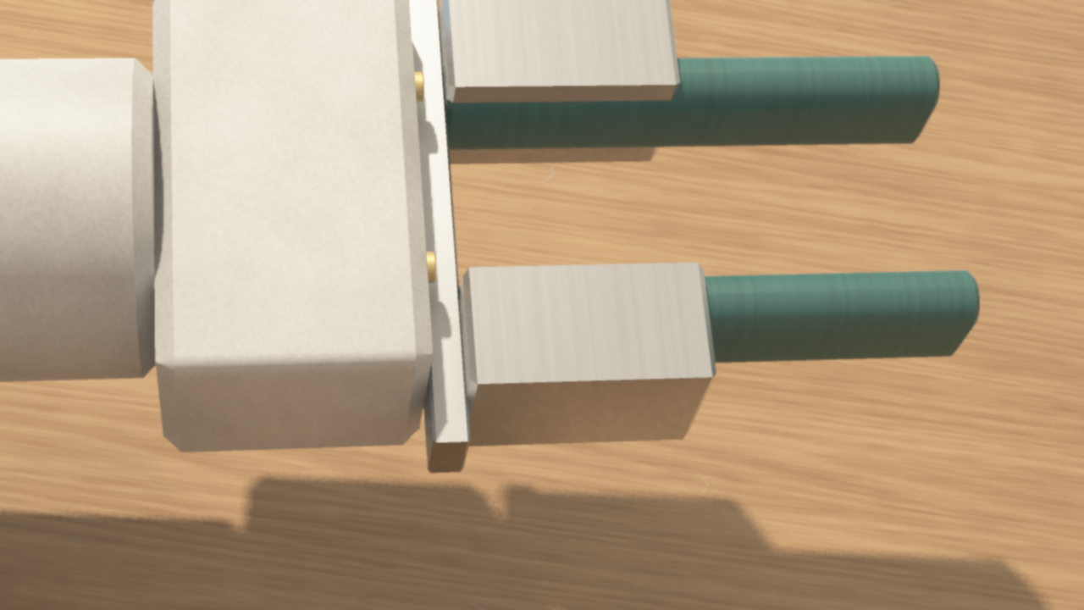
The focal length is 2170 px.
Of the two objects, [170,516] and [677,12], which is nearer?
[170,516]

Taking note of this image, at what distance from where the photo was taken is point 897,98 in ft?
1.257

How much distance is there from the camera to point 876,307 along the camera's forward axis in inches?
14.30

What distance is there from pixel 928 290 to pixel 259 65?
0.118m

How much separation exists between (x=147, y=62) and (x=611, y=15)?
0.655ft

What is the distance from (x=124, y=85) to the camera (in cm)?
34.8

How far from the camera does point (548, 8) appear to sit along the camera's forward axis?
37.6 cm

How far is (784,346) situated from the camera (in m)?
0.369

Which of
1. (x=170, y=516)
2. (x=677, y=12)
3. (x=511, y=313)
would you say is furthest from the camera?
(x=677, y=12)

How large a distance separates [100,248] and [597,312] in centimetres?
8.0

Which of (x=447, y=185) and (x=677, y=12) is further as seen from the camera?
(x=677, y=12)

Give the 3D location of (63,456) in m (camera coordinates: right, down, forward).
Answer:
(-0.095, 0.030, 0.429)

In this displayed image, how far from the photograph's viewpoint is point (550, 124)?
1.246ft

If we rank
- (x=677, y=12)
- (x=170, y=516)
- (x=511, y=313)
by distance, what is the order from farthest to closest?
(x=677, y=12)
(x=170, y=516)
(x=511, y=313)

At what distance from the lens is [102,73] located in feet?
1.150

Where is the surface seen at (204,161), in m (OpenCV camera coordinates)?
(-0.055, -0.023, 0.350)

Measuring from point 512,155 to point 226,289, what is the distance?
0.233ft

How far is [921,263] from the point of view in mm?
529

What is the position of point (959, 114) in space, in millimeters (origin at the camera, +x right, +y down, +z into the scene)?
(113, -51, 586)

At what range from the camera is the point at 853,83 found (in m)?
0.381

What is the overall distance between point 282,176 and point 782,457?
15.6 cm

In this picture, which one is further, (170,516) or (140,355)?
(170,516)

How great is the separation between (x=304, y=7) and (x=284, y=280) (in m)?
0.051
